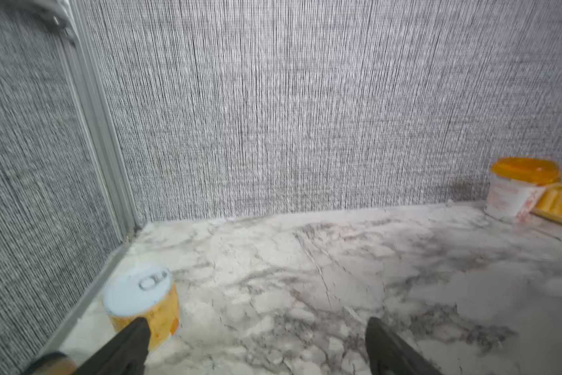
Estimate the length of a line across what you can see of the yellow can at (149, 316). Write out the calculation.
Real size ≈ 9.0 cm
Edge pixels: (129, 271), (162, 344)
Apparent size = √((162 - 129)² + (344 - 271)²) = 80 px
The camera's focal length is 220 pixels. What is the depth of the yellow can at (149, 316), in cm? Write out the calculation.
Distance from the camera = focal length · real size / apparent size = 220 · 9.0 / 80 = 24.8 cm
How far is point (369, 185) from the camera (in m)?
0.56
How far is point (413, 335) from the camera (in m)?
0.26
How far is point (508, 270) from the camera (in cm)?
34.3
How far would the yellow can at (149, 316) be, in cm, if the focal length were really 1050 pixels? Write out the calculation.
Distance from the camera = focal length · real size / apparent size = 1050 · 9.0 / 80 = 118.1 cm
